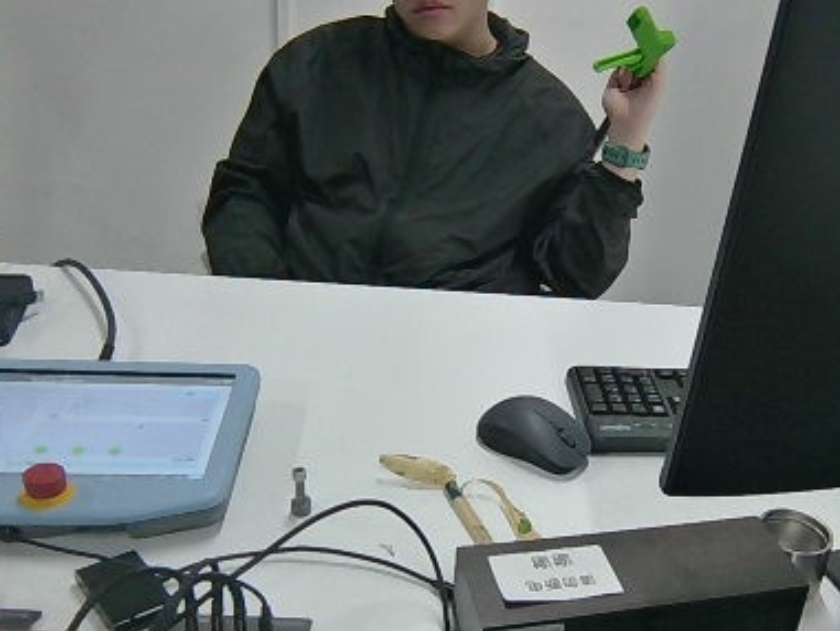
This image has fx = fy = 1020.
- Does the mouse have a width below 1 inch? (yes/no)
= no
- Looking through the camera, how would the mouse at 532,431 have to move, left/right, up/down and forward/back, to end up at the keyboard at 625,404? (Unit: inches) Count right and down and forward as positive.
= (3.4, -0.8, 2.9)
